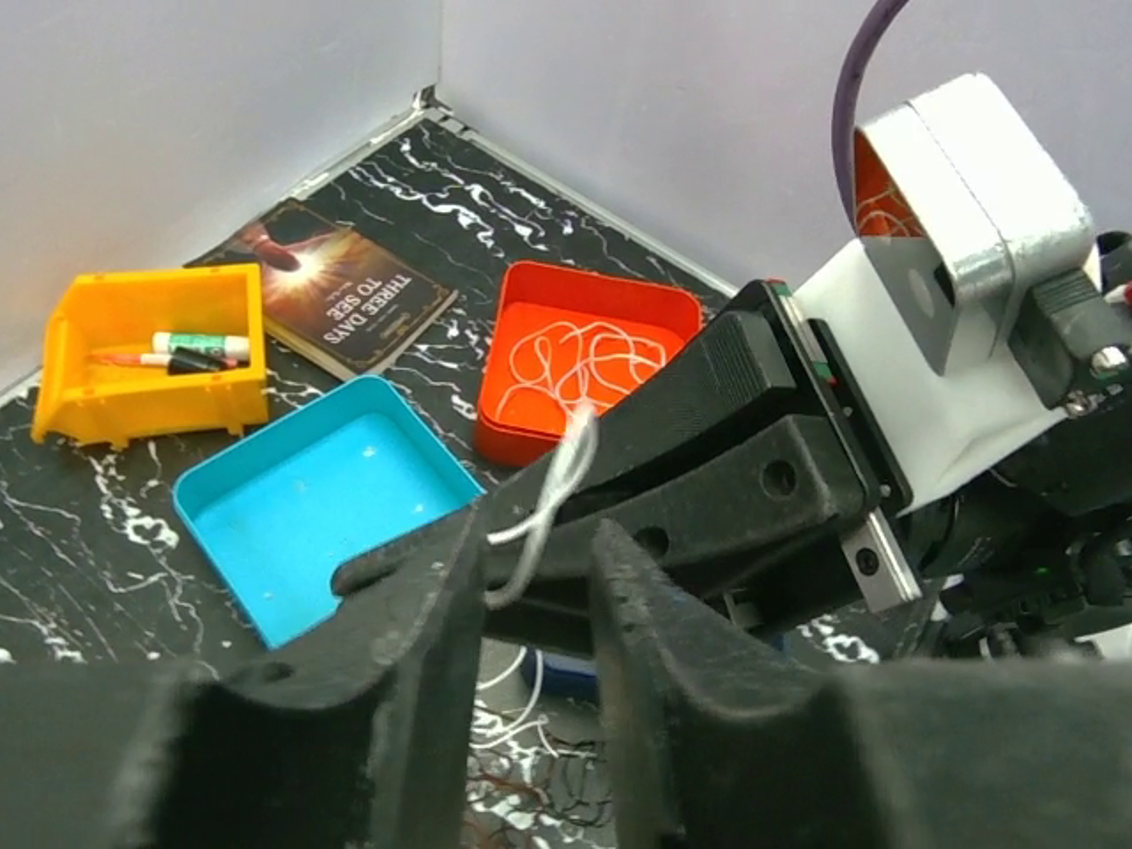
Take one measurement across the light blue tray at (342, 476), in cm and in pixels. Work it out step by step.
True size ~ 19.0 cm
Edge pixels: (218, 571), (427, 428)
Size in pixels = sqrt((427 - 218)**2 + (571 - 428)**2) = 253 px
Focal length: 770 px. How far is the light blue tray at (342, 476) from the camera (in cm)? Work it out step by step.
Depth = focal length * true size / size in pixels = 770 * 19.0 / 253 = 57.8 cm
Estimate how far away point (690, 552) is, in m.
0.166
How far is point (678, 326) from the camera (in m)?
0.745
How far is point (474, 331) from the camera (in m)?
0.729
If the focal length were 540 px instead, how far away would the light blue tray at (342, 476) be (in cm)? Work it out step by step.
Depth = focal length * true size / size in pixels = 540 * 19.0 / 253 = 40.6 cm
